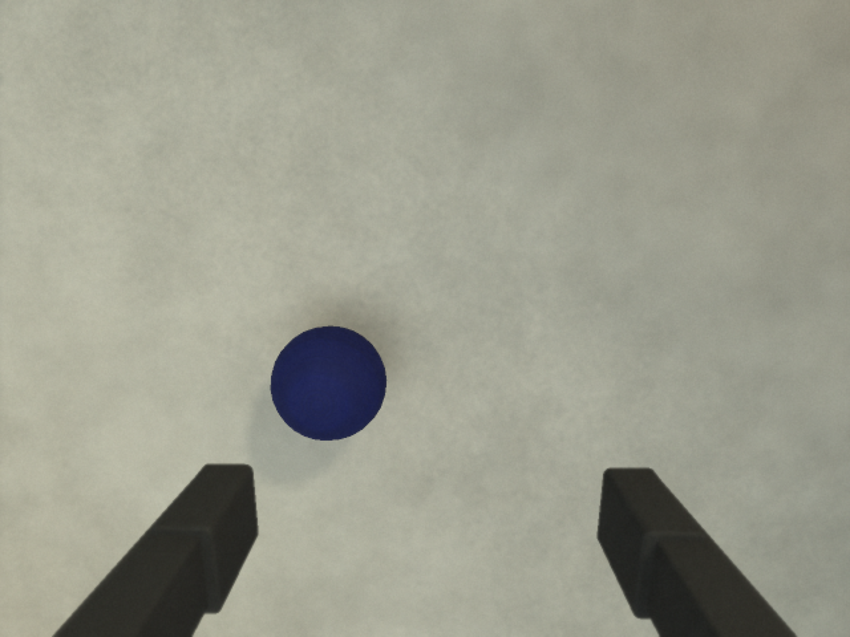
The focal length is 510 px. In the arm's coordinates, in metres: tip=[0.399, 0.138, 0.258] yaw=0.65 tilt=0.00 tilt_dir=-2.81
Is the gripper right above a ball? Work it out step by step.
Ball: at (328, 382)
Going straight down, the gripper lands at: (429, 315)
Error right in the image: about -0.043 m
Error up in the image: about -0.017 m
Image right, in the arm's axes = (cos(yaw), sin(yaw)) = (cos(0.65), sin(0.65)) = (0.796, 0.605)
Image up, in the arm's axes = (-sin(yaw), cos(yaw)) = (-0.605, 0.796)
Move = error right * image right + error up * image up = -0.043 * (0.796, 0.605) + (-0.017) * (-0.605, 0.796) = (-0.024, -0.040) m
Target = tip + move = (0.399, 0.138) + (-0.024, -0.040) = (0.375, 0.098) m
Distance to move = sqrt((-0.024)^2 + (-0.040)^2) = 0.047 m
Lined up (within 0.02 m)? 0.047 >= 0.02, so no
